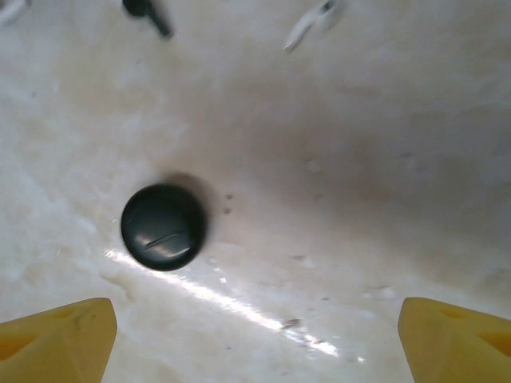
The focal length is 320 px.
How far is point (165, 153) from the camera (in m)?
0.186
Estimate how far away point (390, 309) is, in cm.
17.5
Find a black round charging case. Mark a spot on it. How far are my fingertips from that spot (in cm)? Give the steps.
Where the fingertips would meet: pixel (257, 313), depth ≈ 9.3 cm
Black round charging case: pixel (164, 227), depth ≈ 16.9 cm
Forward = object depth - fingertip depth = 16.9 - 9.3 = 7.6 cm
Right of the fingertips ≈ -5.0 cm
Down from the fingertips ≈ -1.8 cm
Straight-line distance = √(forward² + right² + down²) = √(7.6² + (-5.0)² + (-1.8)²) = 9.3 cm
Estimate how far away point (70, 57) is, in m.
0.189
